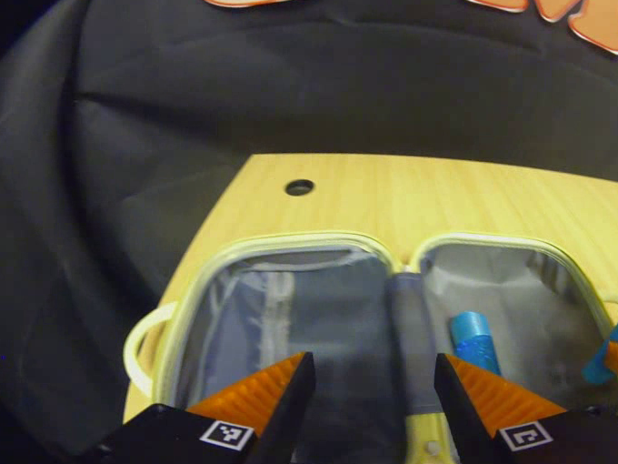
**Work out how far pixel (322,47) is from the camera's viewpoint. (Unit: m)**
0.418

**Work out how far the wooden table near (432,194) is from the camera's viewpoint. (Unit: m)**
0.526

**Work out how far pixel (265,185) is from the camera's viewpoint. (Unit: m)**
0.603

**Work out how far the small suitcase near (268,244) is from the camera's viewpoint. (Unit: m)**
0.358

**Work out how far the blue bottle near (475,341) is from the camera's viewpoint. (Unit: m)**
0.253

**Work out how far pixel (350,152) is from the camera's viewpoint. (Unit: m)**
0.620

